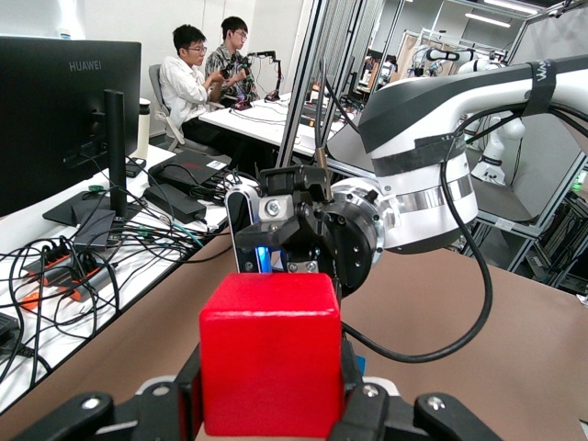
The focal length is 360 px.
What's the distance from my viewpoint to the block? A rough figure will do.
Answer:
Roughly 0.12 m from the viewpoint.
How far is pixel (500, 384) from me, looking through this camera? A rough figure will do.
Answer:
Around 0.78 m.
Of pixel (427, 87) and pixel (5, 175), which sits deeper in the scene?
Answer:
I'd go with pixel (5, 175).
